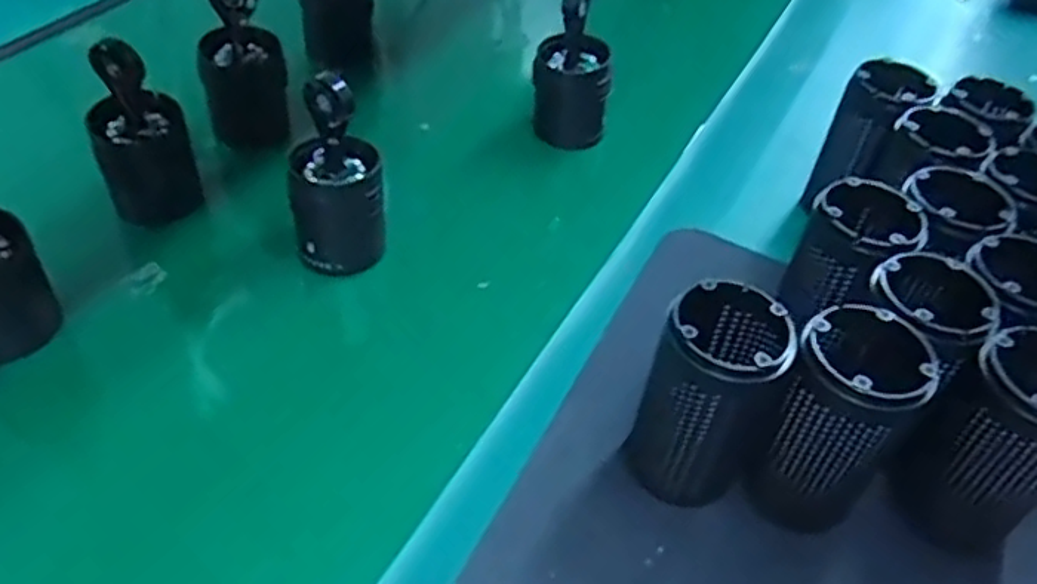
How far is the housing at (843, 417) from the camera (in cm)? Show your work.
Opposite edges: (887, 309), (805, 531)
Actual size ≈ 10.6 cm
Apparent size = √((887 − 805)² + (531 − 309)²) = 237 px
Focal length ≈ 830 px
Distance = focal length × actual size ÷ apparent size = 830 × 10.6 ÷ 237 = 37.1 cm
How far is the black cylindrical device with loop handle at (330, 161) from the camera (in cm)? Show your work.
Opposite edges: (328, 70), (340, 276)
Actual size ≈ 12.1 cm
Apparent size = √((340 − 328)² + (276 − 70)²) = 206 px
Distance = focal length × actual size ÷ apparent size = 830 × 12.1 ÷ 206 = 48.8 cm
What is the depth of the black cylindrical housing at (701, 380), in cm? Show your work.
Opposite edges: (750, 285), (677, 506)
Actual size ≈ 10.6 cm
Apparent size = √((750 − 677)² + (506 − 285)²) = 233 px
Distance = focal length × actual size ÷ apparent size = 830 × 10.6 ÷ 233 = 37.8 cm
